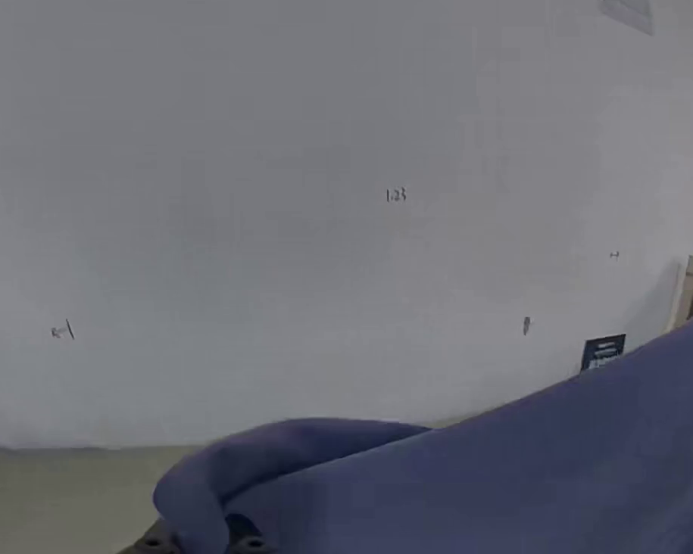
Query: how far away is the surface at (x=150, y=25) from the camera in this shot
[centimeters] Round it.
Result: approx. 57 centimeters
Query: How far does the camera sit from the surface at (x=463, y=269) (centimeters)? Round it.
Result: approx. 86 centimeters
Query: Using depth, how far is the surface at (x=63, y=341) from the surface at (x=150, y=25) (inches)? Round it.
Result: approx. 24 inches
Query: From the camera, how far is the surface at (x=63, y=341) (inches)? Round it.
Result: approx. 27 inches
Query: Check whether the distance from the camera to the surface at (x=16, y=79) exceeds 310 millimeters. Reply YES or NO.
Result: YES
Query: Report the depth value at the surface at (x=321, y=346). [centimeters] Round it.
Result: approx. 82 centimeters
